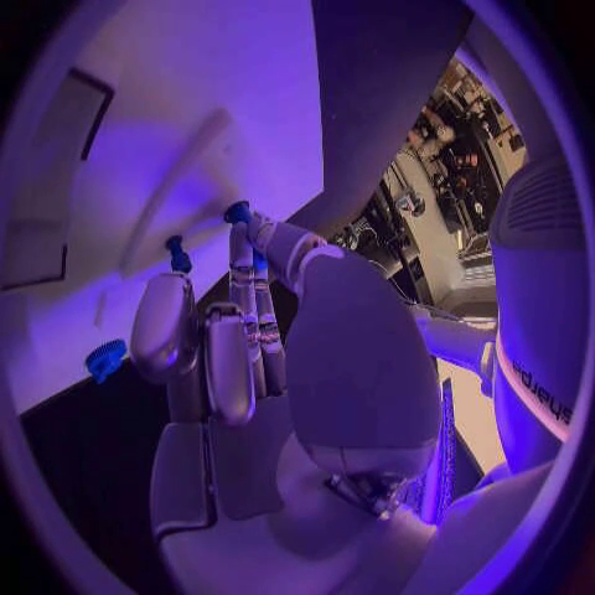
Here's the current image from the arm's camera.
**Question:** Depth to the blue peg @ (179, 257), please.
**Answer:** 9.2cm

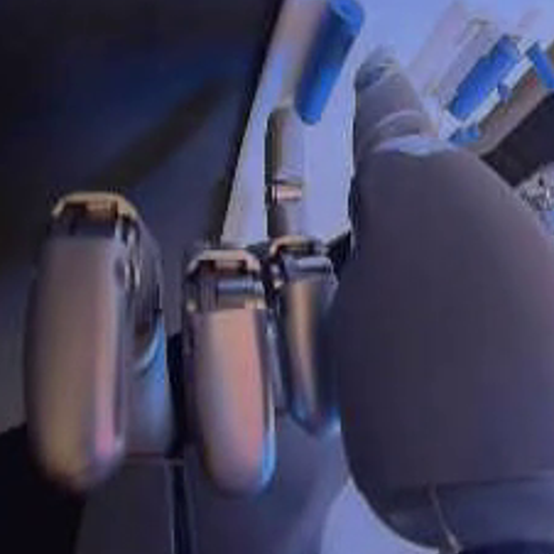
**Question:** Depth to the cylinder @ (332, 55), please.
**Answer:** 10.8cm

